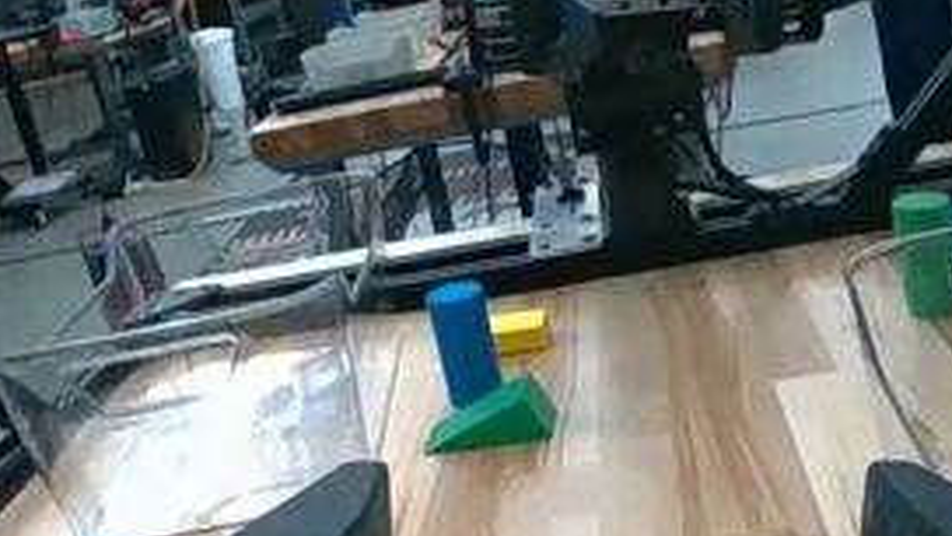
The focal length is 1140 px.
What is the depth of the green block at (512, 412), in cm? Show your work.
Real size ≈ 5.8 cm
Endpoints: (438, 424), (553, 406)
Apparent size = sqrt((553 - 438)^2 + (424 - 406)^2) = 116 px
Depth = focal length * real size / apparent size = 1140 * 5.8 / 116 = 57.0 cm
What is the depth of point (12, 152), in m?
4.929
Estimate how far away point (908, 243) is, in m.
0.648
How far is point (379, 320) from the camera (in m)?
0.769
